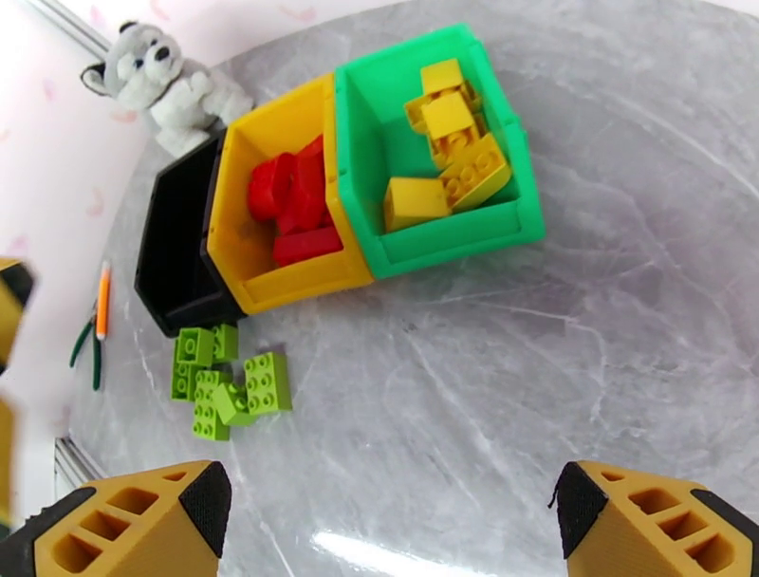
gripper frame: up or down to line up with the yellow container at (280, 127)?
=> To aim directly at the yellow container at (280, 127), the end effector must shift, in its own frame, up.
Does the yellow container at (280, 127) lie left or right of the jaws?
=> Hmm, left.
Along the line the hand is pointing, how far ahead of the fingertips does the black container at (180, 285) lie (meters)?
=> Around 0.290 meters to go.
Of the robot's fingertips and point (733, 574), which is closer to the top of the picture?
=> The robot's fingertips are nearer the top of the picture than point (733, 574).
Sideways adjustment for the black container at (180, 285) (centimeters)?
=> Roughly 22.5 centimeters to the left for the black container at (180, 285).
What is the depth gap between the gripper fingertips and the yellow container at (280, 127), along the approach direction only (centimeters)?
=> Approximately 32.1 centimeters.
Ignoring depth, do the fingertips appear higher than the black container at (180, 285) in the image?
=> No.
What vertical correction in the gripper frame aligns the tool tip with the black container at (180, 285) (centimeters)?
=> The up/down offset of the black container at (180, 285) from the tool axis, in gripper coordinates, is 8.7 centimeters down.
